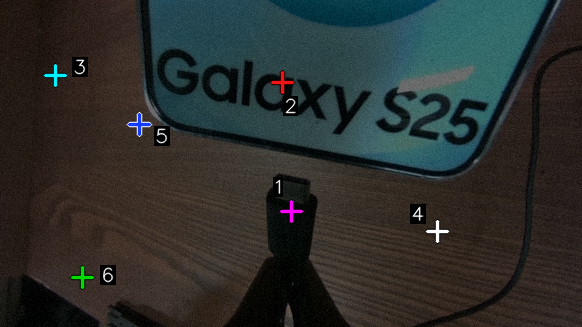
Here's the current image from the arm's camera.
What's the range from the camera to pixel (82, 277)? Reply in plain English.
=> Relative to the camera, pixel (82, 277) sits at a depth of 0.60 m.
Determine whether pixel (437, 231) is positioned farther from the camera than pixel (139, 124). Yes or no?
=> no
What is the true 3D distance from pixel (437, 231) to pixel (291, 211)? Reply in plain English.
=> The Euclidean distance from pixel (437, 231) to pixel (291, 211) measures 0.25 m.
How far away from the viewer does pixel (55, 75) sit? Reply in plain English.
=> From the viewpoint of this photo, pixel (55, 75) is 0.67 m away.
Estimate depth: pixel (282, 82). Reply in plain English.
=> From the lens, pixel (282, 82) is about 0.08 m away.
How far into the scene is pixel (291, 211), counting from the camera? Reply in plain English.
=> The distance from the camera to pixel (291, 211) is 0.08 m.
